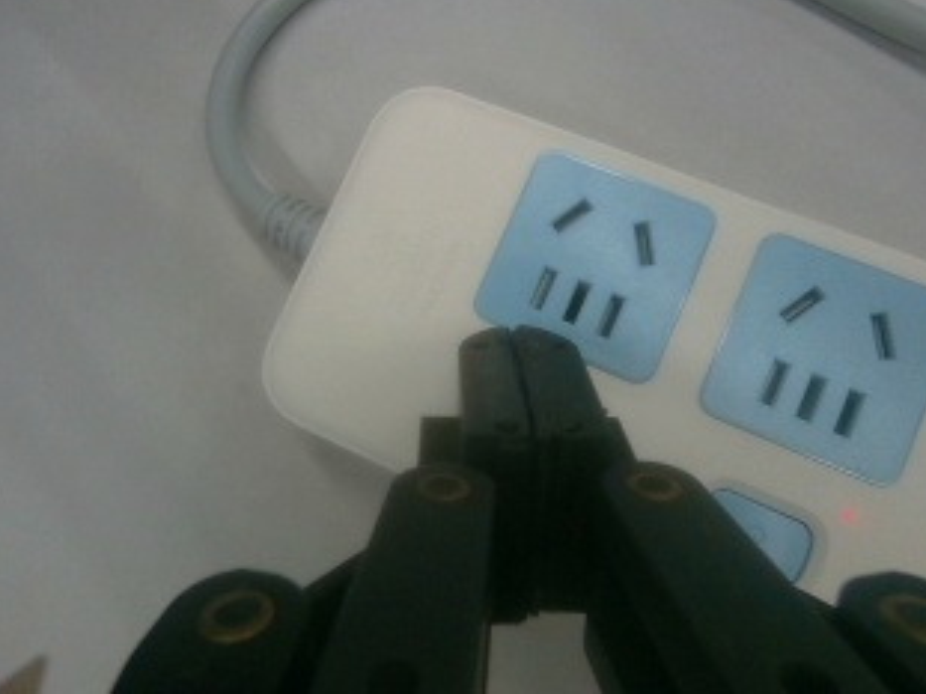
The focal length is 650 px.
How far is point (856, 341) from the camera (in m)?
0.108
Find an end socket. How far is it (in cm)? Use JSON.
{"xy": [594, 263], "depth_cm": 11.5}
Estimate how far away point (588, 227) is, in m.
0.116
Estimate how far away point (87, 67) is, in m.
0.167
